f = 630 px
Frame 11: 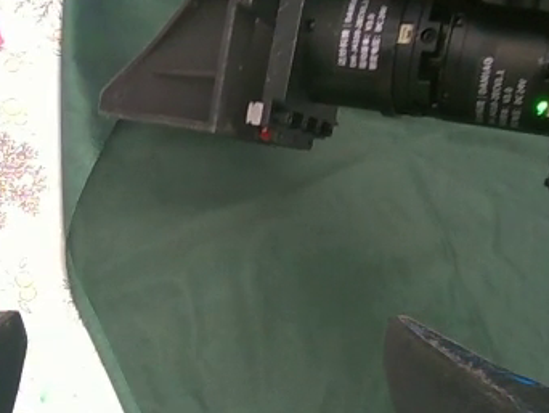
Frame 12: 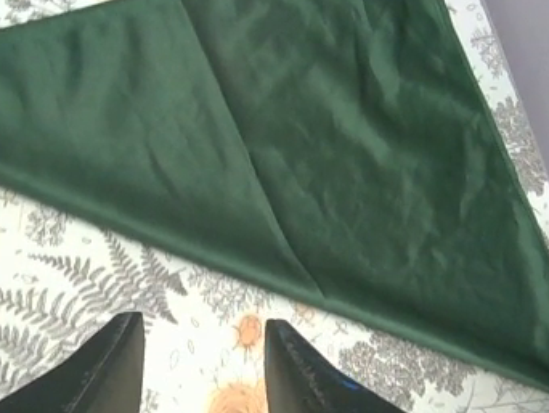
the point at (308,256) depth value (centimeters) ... 43.6
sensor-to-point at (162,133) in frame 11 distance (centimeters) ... 37.5
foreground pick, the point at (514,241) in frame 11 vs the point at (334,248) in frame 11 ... point at (334,248) in frame 11
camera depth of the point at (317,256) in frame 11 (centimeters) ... 40.5
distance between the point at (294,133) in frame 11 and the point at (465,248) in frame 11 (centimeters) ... 21.3
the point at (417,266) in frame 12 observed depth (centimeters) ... 48.9
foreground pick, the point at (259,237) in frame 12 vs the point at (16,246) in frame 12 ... point at (16,246) in frame 12
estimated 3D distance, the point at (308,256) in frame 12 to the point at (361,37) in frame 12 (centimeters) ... 17.9
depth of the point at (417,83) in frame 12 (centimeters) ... 52.2
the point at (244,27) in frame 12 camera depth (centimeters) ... 44.3
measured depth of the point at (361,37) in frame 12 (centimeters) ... 49.9
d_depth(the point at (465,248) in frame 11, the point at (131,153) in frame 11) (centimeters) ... 9.1
